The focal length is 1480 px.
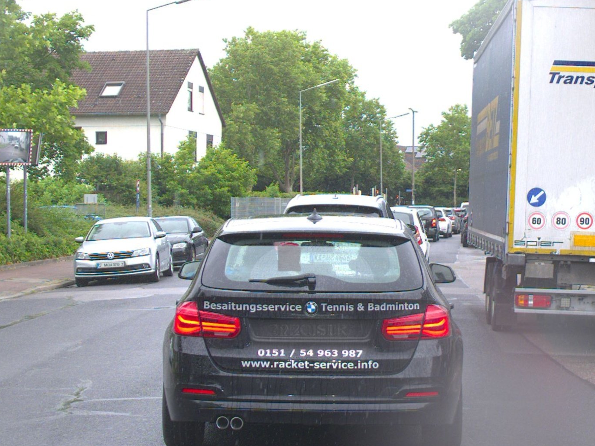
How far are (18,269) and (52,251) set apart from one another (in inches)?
148

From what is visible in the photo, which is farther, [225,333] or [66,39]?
[66,39]

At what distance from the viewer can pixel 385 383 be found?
7.94 metres

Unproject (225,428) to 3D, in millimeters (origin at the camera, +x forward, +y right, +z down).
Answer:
(7924, -385, 1087)

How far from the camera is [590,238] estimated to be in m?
15.2

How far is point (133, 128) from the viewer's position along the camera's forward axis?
257 feet

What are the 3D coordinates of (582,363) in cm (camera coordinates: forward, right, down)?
(1493, 287, 141)

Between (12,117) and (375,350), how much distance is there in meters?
31.8

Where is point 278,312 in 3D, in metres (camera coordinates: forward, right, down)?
(8.01, -0.10, 0.48)

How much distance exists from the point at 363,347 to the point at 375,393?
0.27 meters

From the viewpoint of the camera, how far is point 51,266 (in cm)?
3720

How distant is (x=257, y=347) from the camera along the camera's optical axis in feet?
26.3

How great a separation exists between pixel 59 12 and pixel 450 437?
110ft

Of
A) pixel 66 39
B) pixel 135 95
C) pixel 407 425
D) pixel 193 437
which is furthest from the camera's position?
pixel 135 95

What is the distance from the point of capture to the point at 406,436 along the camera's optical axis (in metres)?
7.94

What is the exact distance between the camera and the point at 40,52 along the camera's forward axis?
155 ft

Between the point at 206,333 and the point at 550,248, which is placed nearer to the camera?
the point at 206,333

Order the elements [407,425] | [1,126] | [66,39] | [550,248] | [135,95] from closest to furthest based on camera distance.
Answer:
[407,425] < [550,248] < [1,126] < [66,39] < [135,95]

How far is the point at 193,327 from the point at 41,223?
126ft

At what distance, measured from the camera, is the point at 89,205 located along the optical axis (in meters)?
55.3

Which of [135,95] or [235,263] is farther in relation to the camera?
[135,95]

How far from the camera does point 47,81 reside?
157ft

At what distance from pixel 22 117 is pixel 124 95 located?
4113 cm
